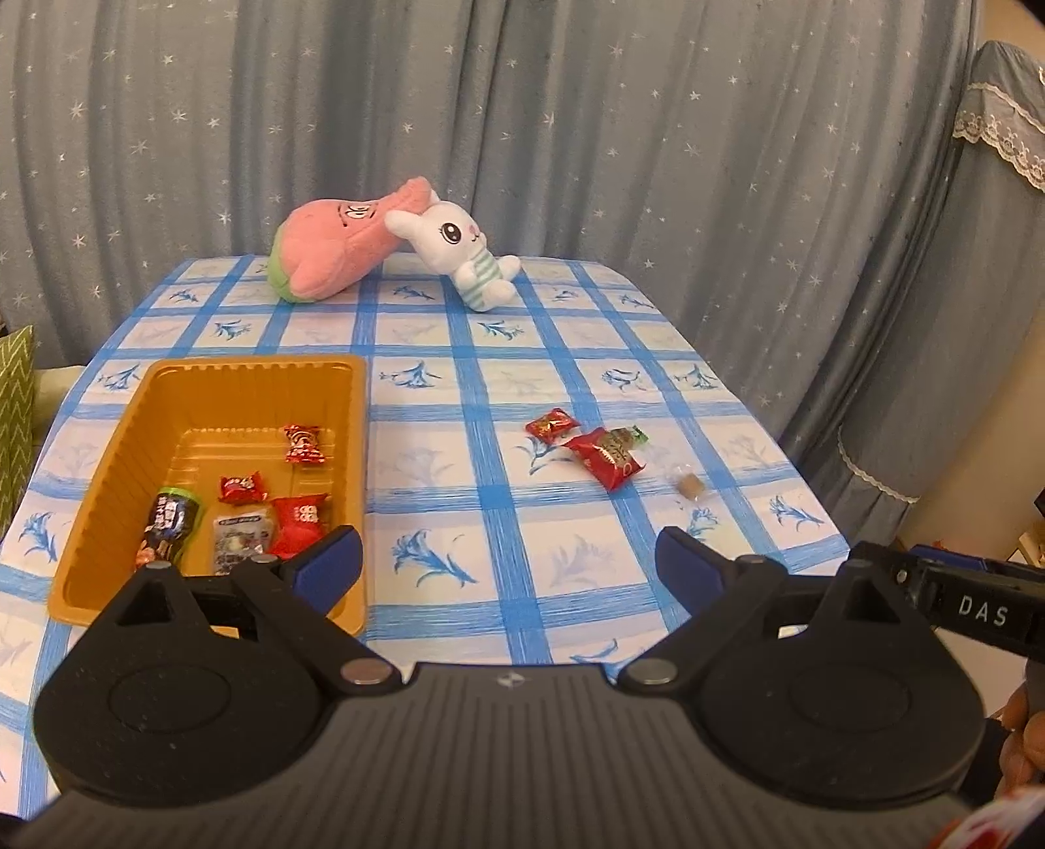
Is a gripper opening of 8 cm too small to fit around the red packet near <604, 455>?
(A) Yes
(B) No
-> (B)
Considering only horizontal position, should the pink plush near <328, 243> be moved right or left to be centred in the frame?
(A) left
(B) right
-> (B)
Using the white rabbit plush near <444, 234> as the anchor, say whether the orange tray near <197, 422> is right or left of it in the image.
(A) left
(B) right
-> (A)
